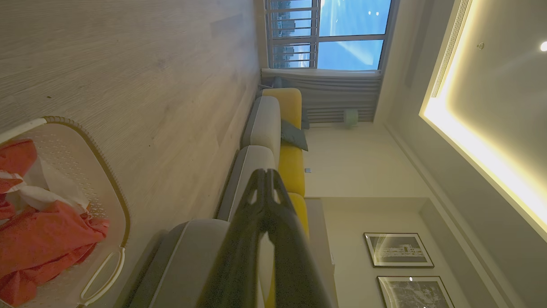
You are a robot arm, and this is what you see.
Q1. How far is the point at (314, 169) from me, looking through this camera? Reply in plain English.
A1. It's roughly 3.28 metres from the lens.

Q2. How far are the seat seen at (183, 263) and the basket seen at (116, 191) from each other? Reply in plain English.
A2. Looks like 0.37 metres.

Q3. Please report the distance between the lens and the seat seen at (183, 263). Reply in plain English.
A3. Approximately 0.69 metres.

